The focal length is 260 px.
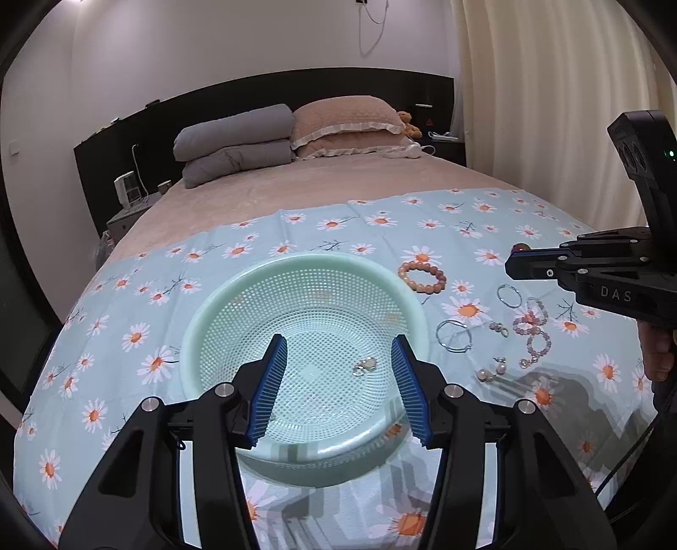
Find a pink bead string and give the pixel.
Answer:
(531, 328)

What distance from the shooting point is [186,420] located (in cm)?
6.4

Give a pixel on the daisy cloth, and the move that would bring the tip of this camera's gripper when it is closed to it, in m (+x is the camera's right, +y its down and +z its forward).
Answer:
[127,339], offset (-0.320, 0.062, 0.160)

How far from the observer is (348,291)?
0.276 meters

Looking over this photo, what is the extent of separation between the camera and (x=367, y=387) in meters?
0.228

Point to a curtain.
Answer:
(550, 106)

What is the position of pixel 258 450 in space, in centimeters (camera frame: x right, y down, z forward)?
(-4.9, 10.6, 12.7)

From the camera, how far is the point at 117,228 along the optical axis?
1.135 meters

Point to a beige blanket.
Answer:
[296,186]

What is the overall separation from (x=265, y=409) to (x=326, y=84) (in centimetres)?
183.5

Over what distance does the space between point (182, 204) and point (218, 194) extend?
160 mm

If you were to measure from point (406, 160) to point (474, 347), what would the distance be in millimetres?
1065

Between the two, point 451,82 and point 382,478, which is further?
point 451,82

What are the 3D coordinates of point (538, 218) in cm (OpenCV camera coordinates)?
(51.8, -14.9, 51.7)

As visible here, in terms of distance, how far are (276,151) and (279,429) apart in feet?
4.197

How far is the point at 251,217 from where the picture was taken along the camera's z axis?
622 mm

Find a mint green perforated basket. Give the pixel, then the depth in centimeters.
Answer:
[203, 322], 22.0 centimeters

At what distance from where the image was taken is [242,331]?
10.54 inches

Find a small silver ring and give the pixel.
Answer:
(365, 365)

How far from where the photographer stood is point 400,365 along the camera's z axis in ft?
0.336

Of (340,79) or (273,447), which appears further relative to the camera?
(340,79)

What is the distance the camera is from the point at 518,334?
0.861ft

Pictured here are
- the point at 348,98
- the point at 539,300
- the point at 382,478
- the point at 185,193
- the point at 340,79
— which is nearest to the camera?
the point at 382,478
